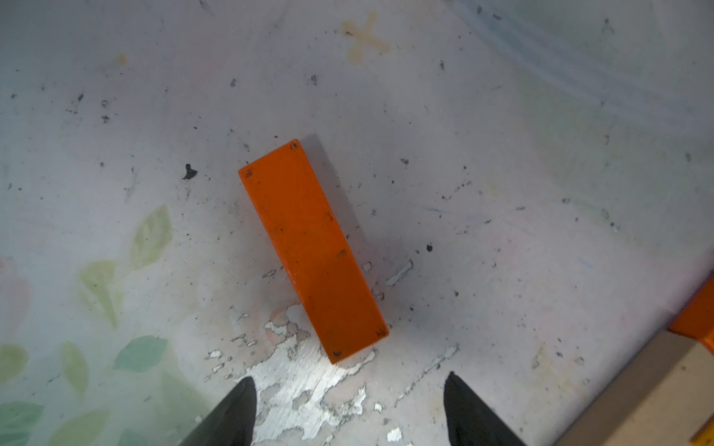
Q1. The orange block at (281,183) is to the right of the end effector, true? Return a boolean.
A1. False

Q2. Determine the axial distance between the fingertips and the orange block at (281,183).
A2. 4.1 centimeters

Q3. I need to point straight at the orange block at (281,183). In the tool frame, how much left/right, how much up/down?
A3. Left: 2.9 centimeters / up: 6.0 centimeters

